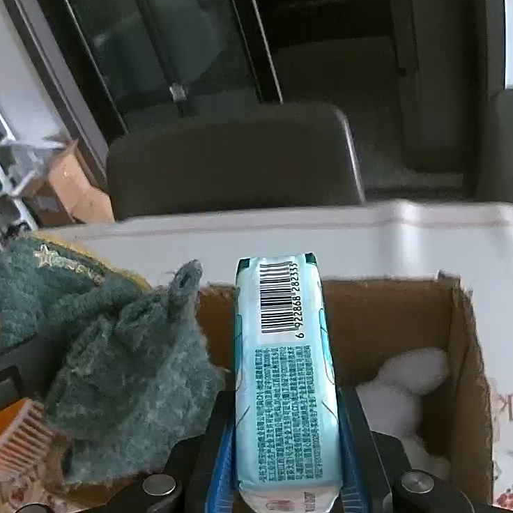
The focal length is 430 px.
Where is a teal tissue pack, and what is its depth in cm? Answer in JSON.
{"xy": [287, 426], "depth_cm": 9.8}
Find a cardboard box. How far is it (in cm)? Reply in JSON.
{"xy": [376, 318], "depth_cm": 26.2}
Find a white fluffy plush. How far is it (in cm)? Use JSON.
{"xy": [392, 397], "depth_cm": 27.3}
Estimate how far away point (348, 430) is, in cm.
9.7
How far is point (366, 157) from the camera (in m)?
1.80
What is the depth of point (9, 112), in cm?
142.6
